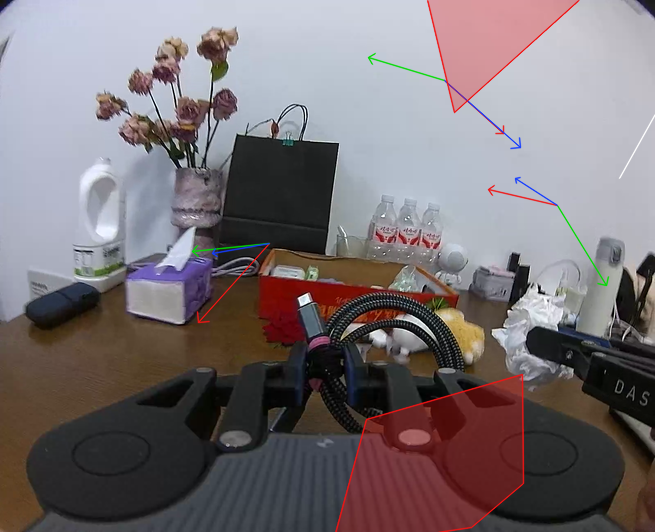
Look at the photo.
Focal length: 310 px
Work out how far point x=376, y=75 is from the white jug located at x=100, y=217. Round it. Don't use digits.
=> seventy-four centimetres
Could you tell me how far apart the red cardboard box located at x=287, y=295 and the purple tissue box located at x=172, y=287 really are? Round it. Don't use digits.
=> seventeen centimetres
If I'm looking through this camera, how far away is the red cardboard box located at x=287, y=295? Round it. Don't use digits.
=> forty-five centimetres
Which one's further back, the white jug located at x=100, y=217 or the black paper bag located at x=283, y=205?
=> the black paper bag
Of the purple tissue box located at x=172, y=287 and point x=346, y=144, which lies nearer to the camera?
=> the purple tissue box located at x=172, y=287
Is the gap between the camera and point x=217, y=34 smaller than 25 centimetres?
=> no
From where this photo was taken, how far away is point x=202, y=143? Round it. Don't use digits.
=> seventy centimetres
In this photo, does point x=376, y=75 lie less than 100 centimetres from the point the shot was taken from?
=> yes
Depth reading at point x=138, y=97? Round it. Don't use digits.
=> seventy centimetres
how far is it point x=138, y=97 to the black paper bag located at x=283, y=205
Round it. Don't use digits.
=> sixty-two centimetres
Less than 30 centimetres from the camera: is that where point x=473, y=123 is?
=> no
